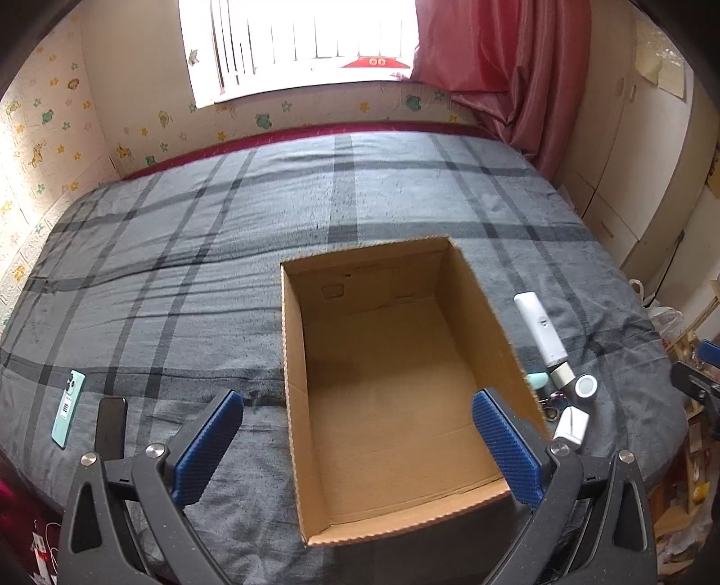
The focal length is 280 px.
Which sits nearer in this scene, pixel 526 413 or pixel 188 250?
pixel 526 413

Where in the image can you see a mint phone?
(69, 407)

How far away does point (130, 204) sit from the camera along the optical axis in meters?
0.69

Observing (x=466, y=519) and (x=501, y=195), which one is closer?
(x=466, y=519)

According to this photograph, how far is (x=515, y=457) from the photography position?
0.227 feet

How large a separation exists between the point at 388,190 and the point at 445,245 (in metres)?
0.34

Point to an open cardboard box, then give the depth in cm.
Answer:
(464, 288), 31.3 cm

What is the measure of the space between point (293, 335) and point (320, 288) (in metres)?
0.09

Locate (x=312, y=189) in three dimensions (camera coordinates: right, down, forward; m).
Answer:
(-0.103, -0.298, 0.626)

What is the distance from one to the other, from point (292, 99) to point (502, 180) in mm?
963

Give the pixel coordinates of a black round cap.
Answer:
(586, 388)

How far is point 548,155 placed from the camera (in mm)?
990

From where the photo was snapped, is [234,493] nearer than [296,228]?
Yes

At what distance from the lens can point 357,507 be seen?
10.03 inches

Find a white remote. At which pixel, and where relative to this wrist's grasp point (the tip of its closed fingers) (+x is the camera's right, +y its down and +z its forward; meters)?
(540,329), offset (0.289, -0.007, 0.231)

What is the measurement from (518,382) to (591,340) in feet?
0.90

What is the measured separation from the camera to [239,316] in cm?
41.9

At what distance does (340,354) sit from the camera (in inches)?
14.49

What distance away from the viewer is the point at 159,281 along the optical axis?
1.569ft

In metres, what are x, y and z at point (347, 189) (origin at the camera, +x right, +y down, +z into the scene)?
(-0.019, -0.290, 0.617)

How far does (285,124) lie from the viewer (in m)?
1.06

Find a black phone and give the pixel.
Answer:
[111, 428]

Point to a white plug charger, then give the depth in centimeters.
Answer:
(570, 425), 25.8 centimeters
